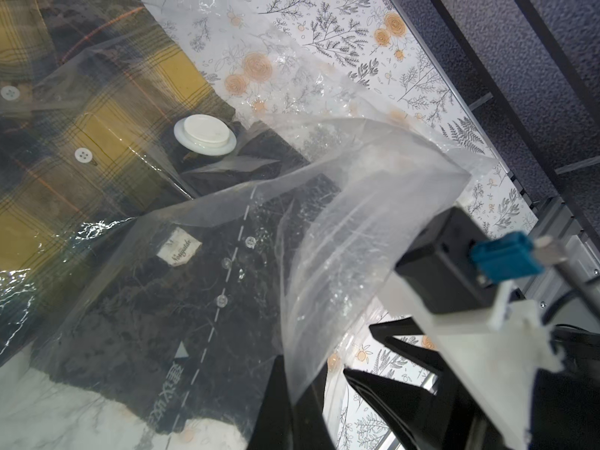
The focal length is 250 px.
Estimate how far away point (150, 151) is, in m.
0.24
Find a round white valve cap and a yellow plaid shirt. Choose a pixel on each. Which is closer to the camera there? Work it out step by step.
Round white valve cap: pixel (205, 134), depth ≈ 24.2 cm
Yellow plaid shirt: pixel (20, 175), depth ≈ 19.9 cm
Compare the depths: 19.9 < 24.2
Answer: yellow plaid shirt
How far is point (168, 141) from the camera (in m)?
0.26
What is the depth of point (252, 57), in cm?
33.2
